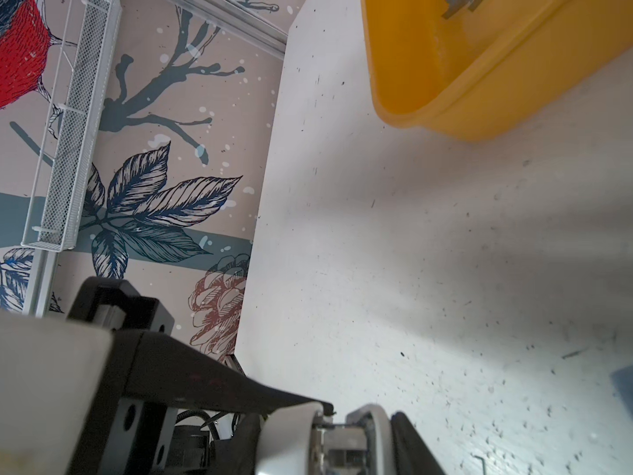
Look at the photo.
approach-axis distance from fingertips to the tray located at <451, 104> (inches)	4
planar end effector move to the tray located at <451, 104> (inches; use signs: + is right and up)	(+2, +3)
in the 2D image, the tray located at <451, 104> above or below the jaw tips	above
